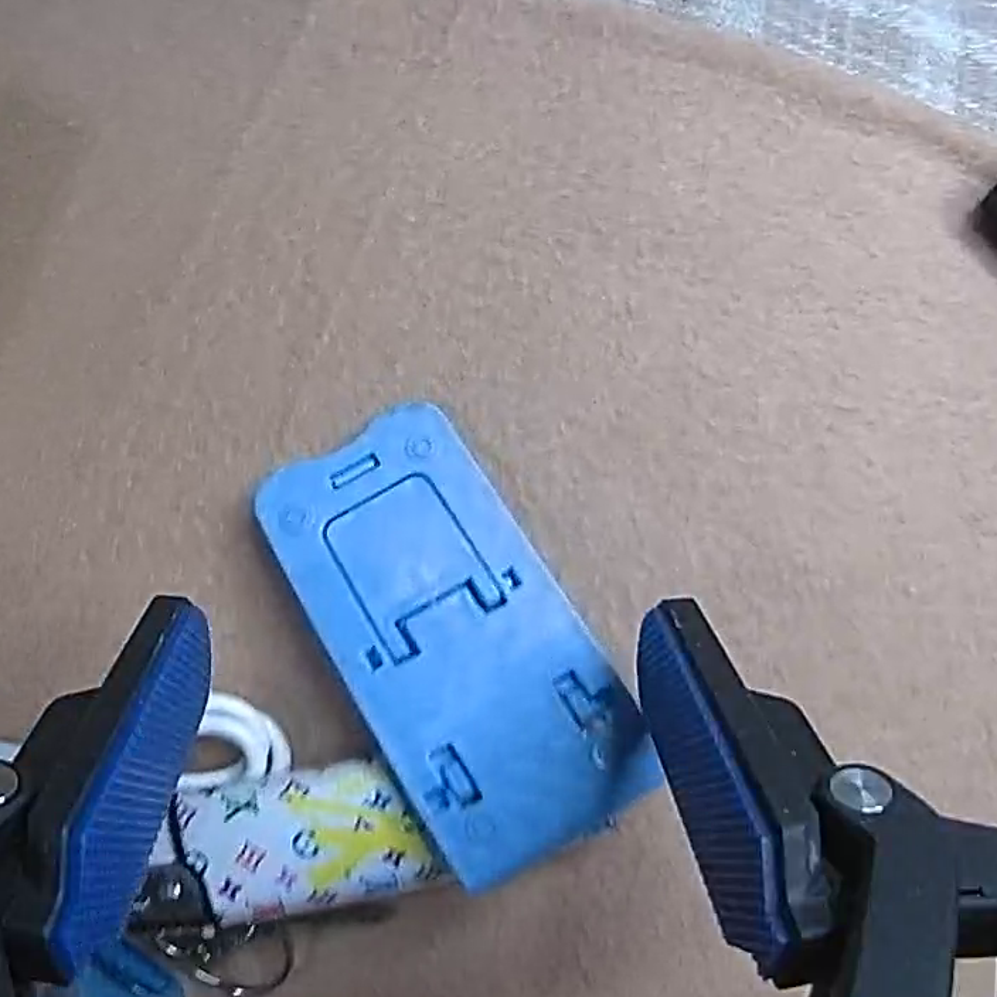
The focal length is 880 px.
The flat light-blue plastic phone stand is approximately thirty-seven millimetres in width.
